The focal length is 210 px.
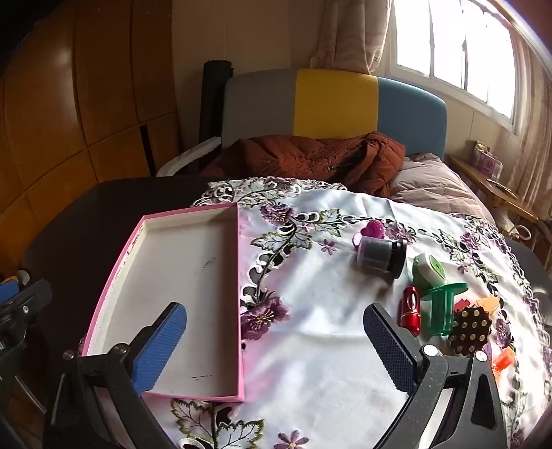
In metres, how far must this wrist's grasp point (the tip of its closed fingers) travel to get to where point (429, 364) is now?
0.10

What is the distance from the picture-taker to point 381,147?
24.16 inches

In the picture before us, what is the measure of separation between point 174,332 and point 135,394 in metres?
0.05

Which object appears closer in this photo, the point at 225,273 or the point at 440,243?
the point at 225,273

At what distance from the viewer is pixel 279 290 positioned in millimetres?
253

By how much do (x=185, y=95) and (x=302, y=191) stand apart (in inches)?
51.70

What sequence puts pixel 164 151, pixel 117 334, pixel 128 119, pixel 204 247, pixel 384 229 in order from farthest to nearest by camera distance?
pixel 164 151, pixel 128 119, pixel 384 229, pixel 204 247, pixel 117 334

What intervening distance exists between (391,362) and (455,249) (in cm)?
39.1

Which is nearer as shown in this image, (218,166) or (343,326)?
(343,326)

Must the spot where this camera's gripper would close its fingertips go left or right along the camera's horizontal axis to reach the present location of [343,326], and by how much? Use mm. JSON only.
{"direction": "right", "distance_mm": 76}

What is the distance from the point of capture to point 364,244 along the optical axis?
0.27 metres

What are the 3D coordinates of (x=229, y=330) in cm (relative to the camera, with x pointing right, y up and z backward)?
(-4.8, -9.5, -21.1)

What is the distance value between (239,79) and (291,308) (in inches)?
43.67

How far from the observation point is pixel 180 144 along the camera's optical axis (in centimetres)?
133.0

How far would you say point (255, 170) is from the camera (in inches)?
26.68

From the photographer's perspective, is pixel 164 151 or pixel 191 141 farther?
pixel 191 141

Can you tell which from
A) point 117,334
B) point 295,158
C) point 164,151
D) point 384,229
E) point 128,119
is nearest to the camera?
point 117,334

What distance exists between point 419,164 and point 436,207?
27.4cm

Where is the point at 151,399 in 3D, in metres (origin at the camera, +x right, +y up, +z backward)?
(-0.124, -0.158, -0.141)

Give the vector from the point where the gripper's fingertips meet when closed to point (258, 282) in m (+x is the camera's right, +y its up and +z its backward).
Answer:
(-0.023, -0.017, -0.144)

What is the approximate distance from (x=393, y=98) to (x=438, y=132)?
0.27m

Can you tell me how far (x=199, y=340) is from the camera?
0.20m

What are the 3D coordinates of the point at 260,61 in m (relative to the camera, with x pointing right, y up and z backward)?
(-0.081, 1.037, -0.899)

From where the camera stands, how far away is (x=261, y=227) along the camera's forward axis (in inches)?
13.92

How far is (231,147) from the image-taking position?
887 millimetres

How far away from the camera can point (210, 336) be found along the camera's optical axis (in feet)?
0.67

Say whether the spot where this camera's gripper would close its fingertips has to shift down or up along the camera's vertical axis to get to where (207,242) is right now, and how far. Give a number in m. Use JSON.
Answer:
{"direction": "up", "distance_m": 0.035}
